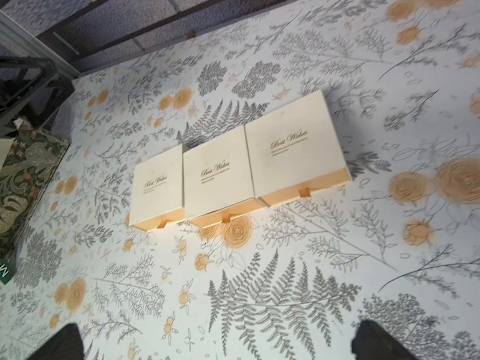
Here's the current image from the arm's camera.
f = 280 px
Question: Would the cream box near (x=297, y=160) make it through a 11 centimeters-wide passage? True or false?
Answer: true

Question: Need depth of the cream box near (x=297, y=160) from the camera. In centimetres, please. Digits only.
Answer: 28.0

